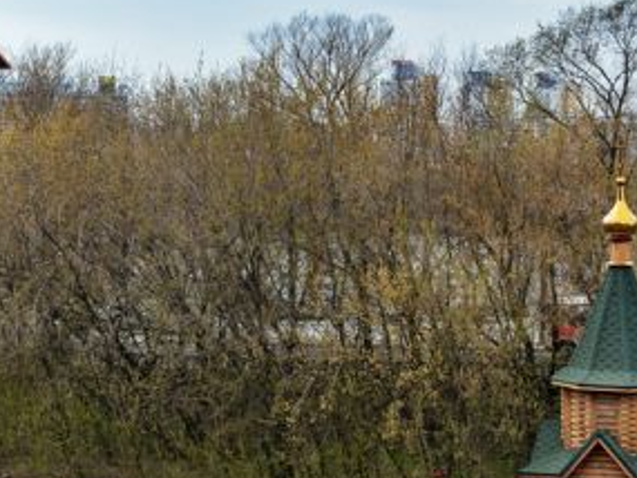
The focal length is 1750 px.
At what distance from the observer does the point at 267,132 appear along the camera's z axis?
3192 centimetres

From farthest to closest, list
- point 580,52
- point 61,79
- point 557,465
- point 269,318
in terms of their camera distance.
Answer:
point 61,79 > point 580,52 > point 269,318 > point 557,465

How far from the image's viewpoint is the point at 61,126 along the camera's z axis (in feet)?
116

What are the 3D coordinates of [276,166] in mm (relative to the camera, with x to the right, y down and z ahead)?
(-766, -1308, 31585)

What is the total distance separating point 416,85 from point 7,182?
26.5 feet

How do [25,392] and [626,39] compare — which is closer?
[25,392]

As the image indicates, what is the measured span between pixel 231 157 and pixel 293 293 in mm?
2744

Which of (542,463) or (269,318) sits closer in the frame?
(542,463)

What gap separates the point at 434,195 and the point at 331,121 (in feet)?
8.16

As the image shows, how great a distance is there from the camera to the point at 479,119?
3420 cm

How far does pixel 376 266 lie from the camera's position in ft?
99.8

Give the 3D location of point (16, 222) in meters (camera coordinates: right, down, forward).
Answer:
(-5.79, -0.33, 33.30)

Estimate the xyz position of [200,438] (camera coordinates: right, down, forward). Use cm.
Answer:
(-219, 371, 3235)

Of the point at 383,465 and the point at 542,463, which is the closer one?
the point at 542,463

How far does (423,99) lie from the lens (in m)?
32.5

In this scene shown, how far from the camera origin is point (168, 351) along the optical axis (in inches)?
1277

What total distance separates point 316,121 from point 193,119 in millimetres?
3524

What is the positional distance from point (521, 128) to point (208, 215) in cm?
604

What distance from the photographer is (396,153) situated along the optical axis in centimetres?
3160

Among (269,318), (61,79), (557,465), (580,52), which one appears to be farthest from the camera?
(61,79)

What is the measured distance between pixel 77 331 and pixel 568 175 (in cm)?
974

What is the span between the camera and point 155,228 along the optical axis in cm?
3246

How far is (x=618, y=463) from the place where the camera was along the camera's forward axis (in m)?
23.0
